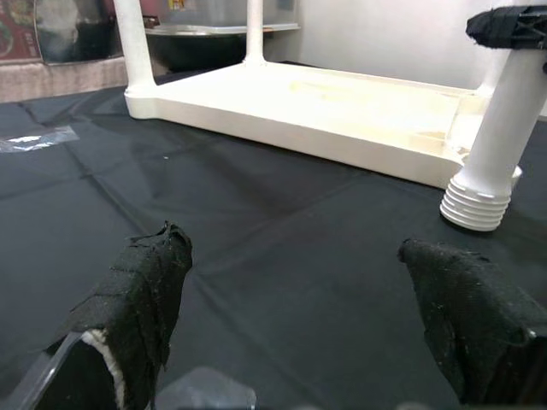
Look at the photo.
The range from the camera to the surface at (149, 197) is 32.9 centimetres.
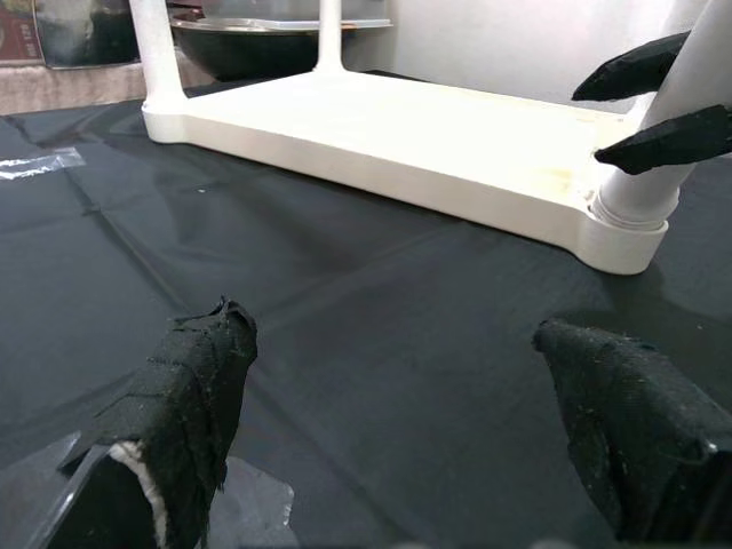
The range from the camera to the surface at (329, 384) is 22.2 centimetres.
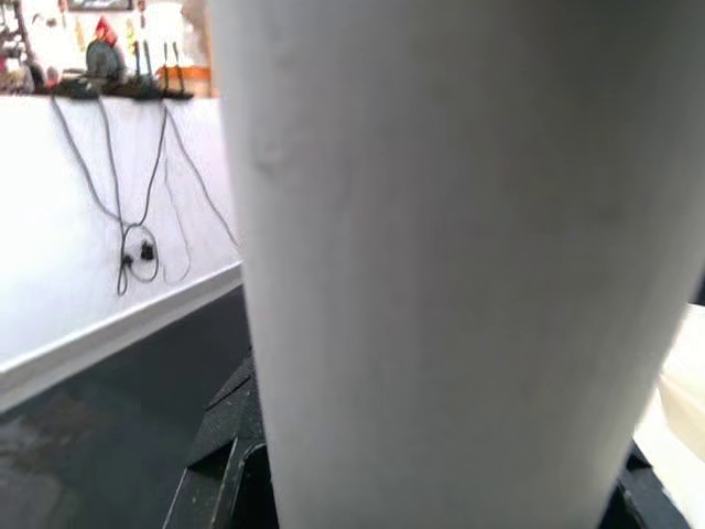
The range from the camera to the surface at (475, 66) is 4.0 centimetres.
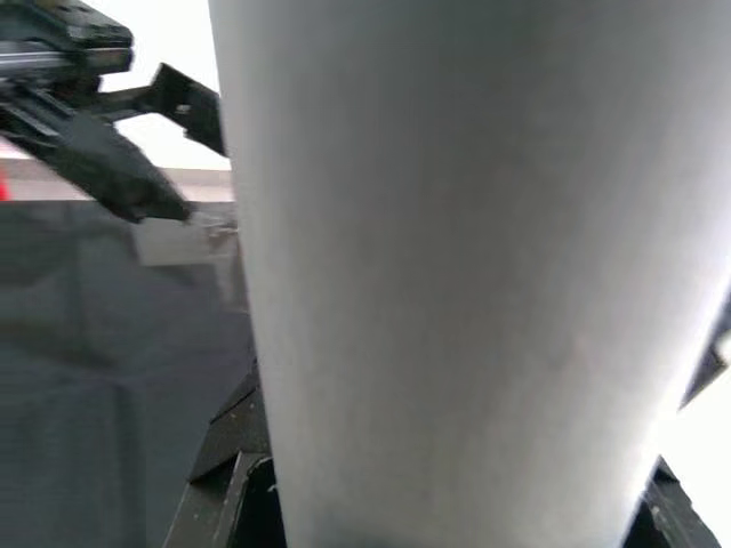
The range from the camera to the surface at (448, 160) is 3.7 centimetres.
